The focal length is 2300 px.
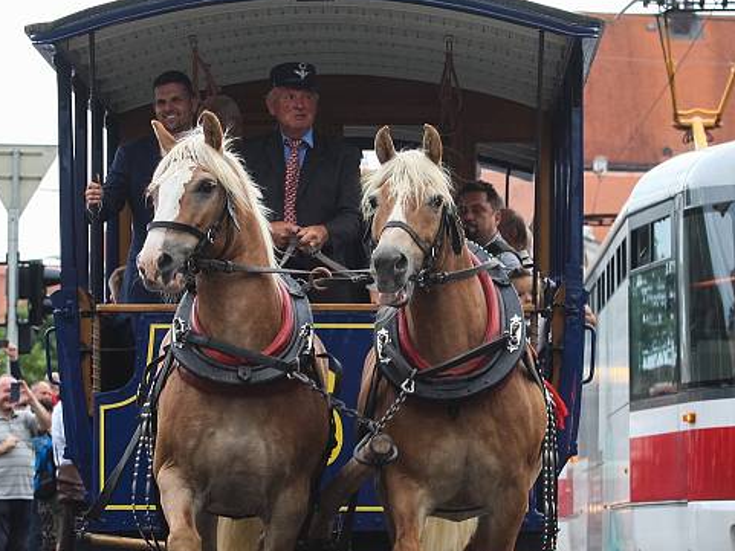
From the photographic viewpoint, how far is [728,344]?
50.8 ft

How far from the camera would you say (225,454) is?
9.10 m

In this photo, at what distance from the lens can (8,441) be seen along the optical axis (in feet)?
62.7

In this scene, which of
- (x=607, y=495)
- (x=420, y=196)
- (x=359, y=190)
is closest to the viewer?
(x=420, y=196)

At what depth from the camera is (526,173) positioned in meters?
14.2

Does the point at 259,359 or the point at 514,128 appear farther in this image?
the point at 514,128

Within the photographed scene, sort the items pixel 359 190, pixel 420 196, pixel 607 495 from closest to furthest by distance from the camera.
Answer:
pixel 420 196 < pixel 359 190 < pixel 607 495

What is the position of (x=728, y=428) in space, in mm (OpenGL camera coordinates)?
(2416, -1023, -15366)

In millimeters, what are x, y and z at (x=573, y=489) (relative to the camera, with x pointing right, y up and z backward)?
(2015, -2090, -22428)

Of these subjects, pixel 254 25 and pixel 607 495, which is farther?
pixel 607 495

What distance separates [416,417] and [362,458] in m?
0.28

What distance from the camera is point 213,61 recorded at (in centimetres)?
1238

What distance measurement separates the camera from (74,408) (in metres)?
11.0

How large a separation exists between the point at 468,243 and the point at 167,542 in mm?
1825

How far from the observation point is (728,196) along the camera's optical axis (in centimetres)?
1569

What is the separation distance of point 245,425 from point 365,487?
174cm

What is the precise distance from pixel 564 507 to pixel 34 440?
6346 millimetres

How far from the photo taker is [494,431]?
941 cm

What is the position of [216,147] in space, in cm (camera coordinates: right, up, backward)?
(-60, 51, -921)

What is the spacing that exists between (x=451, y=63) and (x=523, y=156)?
5.69ft

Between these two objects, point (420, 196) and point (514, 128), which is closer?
point (420, 196)

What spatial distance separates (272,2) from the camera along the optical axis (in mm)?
11499

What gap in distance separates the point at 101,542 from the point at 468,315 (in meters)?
2.36
